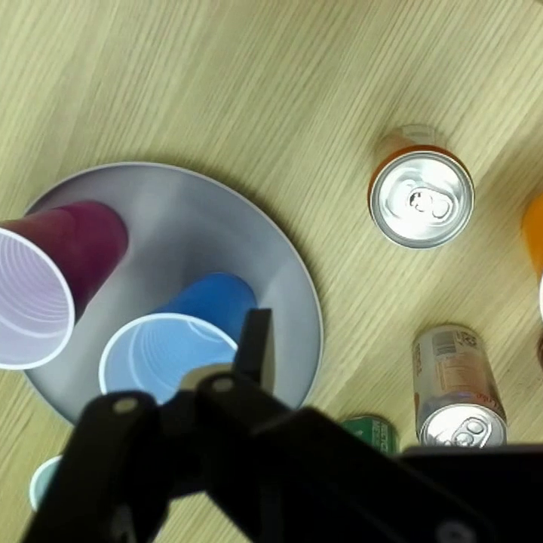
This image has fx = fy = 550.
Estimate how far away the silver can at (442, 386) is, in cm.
35.5
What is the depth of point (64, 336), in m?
0.335
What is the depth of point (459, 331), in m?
0.412
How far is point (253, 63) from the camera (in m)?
0.376
